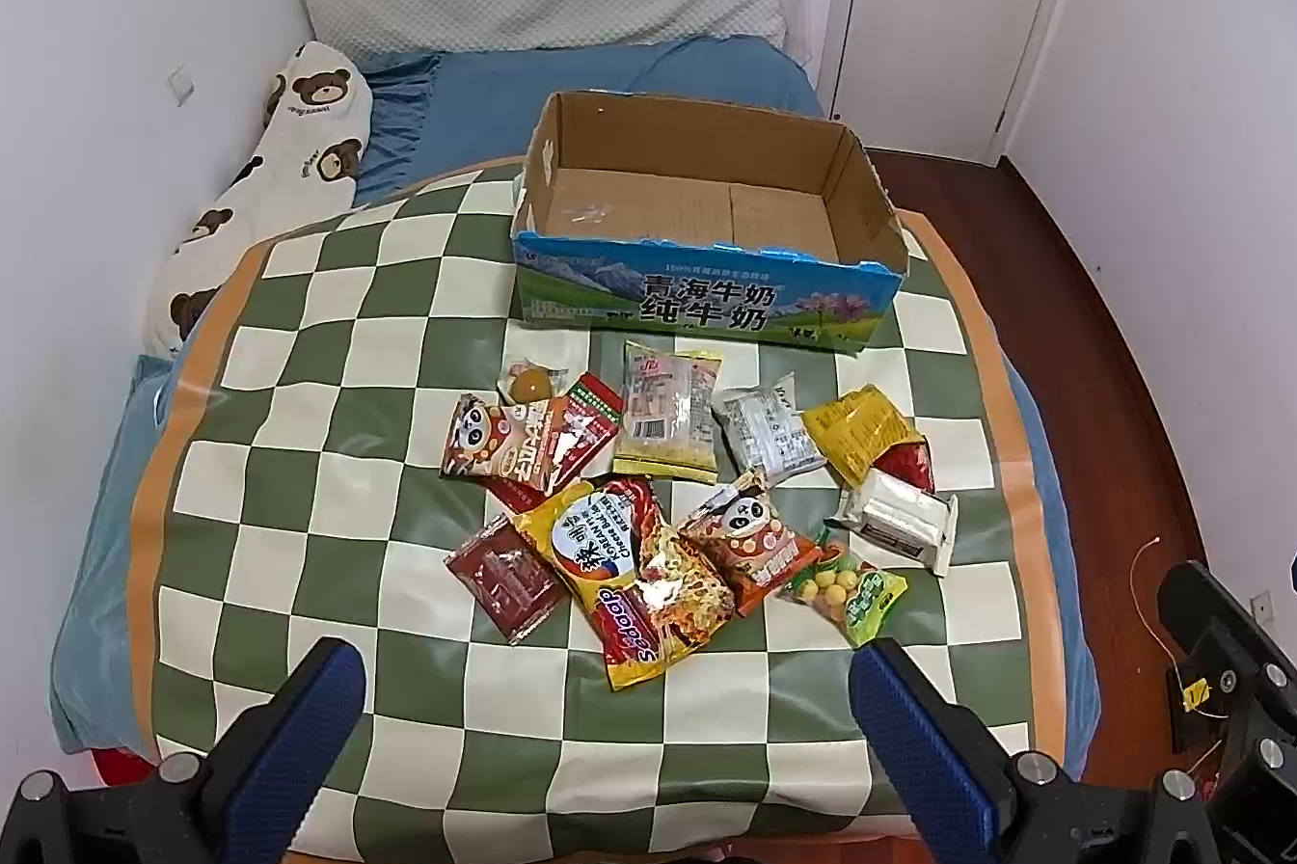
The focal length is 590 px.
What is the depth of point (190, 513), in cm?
47.0
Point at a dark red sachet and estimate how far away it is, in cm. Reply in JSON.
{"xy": [504, 586], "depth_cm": 47.8}
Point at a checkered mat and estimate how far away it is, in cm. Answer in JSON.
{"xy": [292, 488], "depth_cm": 49.8}
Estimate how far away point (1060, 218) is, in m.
1.631
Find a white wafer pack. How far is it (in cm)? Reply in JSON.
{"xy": [897, 519], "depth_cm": 47.2}
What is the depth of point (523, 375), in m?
0.533
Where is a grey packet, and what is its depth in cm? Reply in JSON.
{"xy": [770, 430], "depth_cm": 50.6}
